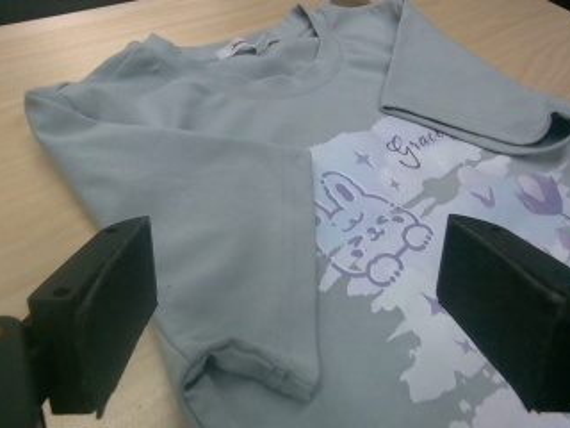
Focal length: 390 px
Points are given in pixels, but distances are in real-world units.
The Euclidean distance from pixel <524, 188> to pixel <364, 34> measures 0.193 m.
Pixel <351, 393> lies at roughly 0.161 m from the camera.
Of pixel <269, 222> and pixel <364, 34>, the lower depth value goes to pixel <269, 222>.
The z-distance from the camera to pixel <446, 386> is 0.170 m.
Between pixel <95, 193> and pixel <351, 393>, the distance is 0.152 m.
